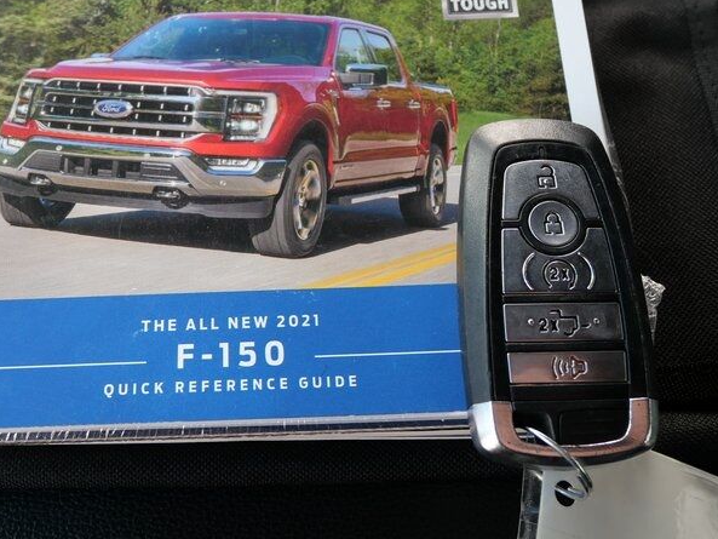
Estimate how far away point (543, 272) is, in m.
0.195
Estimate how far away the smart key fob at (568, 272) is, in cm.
20.2
